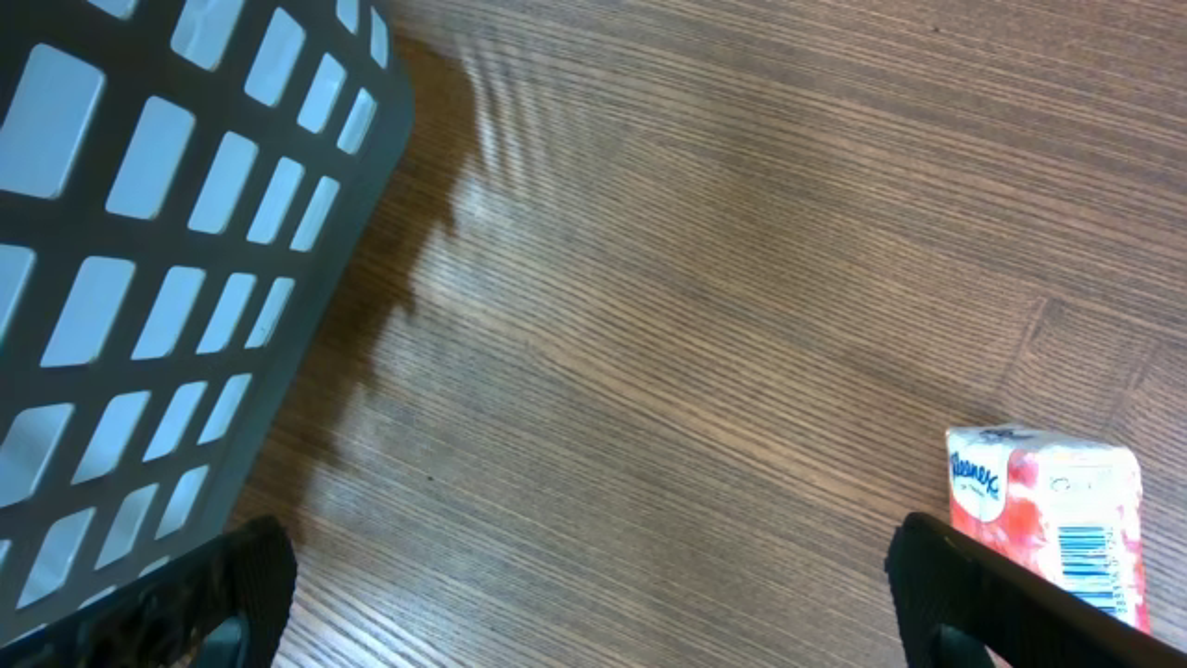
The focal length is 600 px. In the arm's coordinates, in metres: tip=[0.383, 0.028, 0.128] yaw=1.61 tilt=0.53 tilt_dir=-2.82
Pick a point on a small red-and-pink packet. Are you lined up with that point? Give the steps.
Small red-and-pink packet: pixel (1045, 488)
Going straight down, the gripper lands at: (651, 441)
Gap right in the picture ≈ 0.112 m
Gap up in the picture ≈ -0.003 m
Picture right, in the arm's axes = (cos(yaw), sin(yaw)) = (cos(1.61), sin(1.61)) = (-0.039, 0.999)
Picture up, in the arm's axes = (-sin(yaw), cos(yaw)) = (-0.999, -0.039)
Move = gap right × picture right + gap up × picture up = 0.112 × (-0.039, 0.999) + (-0.003) × (-0.999, -0.039) = (-0.001, 0.112) m
Goal = tip + move = (0.383, 0.028) + (-0.001, 0.112) = (0.382, 0.140) m
Distance to move = √((-0.001)² + 0.112²) = 0.112 m
Lined up (within 0.02 m)? 0.112 ≥ 0.02, so no
